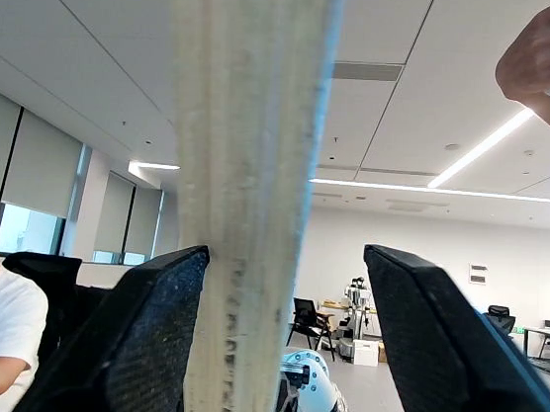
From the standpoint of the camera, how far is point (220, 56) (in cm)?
8.6

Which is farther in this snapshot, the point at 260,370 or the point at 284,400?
the point at 284,400

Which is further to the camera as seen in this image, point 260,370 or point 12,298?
point 12,298

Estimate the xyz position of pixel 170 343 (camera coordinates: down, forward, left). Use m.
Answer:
(0.033, 0.070, 0.025)

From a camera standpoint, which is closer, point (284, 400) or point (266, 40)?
point (266, 40)

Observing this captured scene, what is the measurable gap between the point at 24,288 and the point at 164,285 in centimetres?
122.4

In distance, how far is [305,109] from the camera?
0.090 metres

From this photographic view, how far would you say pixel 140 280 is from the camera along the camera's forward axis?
0.066 m

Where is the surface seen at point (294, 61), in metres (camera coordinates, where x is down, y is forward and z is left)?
(-0.039, 0.087, -0.005)

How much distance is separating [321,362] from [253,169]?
0.283 meters

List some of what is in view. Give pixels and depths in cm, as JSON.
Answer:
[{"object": "upright wooden bar", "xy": [249, 175], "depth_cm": 9.3}]

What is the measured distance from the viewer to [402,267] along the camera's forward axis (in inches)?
2.89

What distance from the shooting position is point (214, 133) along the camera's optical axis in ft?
0.302

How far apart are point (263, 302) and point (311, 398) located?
236mm

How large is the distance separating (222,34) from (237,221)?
0.171 ft

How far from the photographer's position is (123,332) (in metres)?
0.053

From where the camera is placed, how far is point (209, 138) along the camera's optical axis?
93 millimetres

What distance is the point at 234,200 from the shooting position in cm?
9.5
